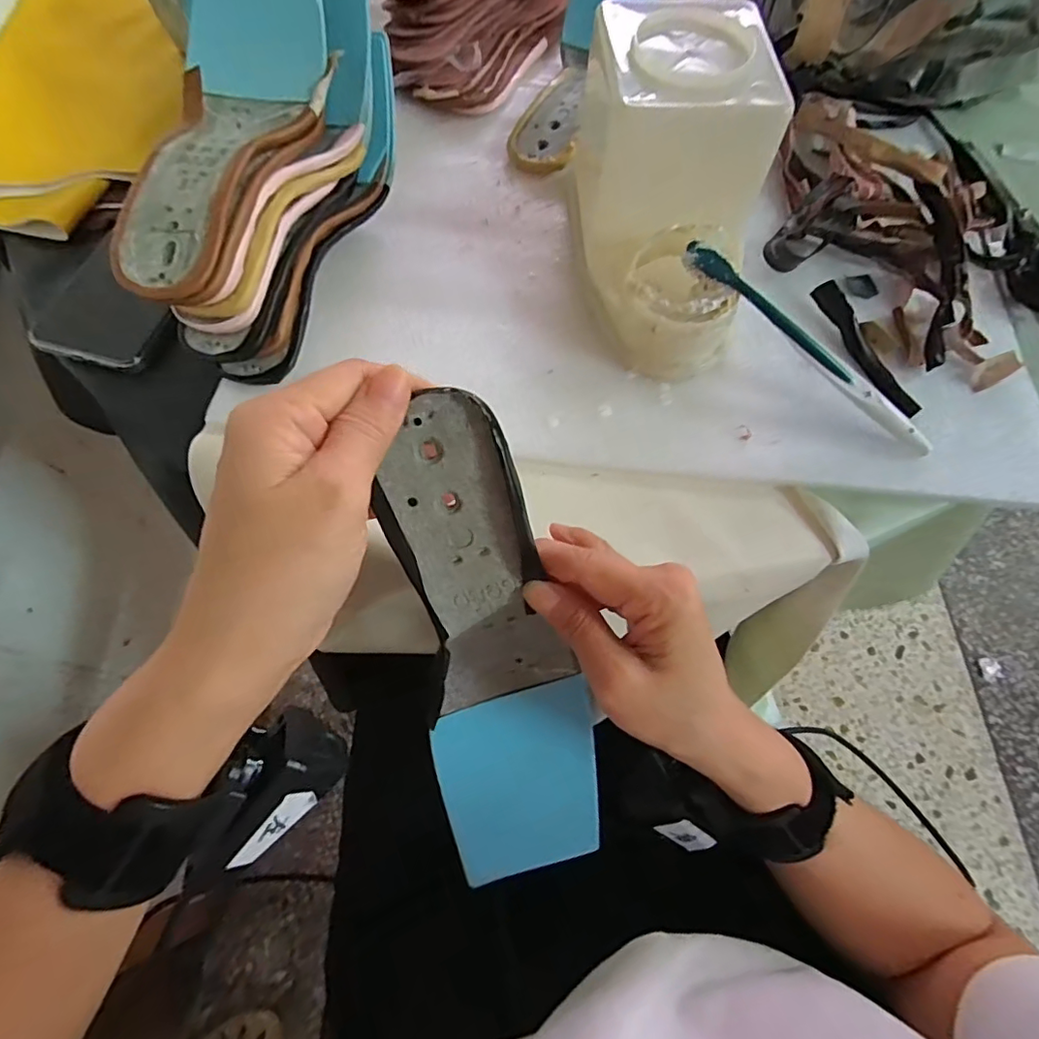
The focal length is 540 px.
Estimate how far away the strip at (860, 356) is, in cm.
35.3
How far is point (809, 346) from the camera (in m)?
0.317
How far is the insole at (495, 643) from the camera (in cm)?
25.1
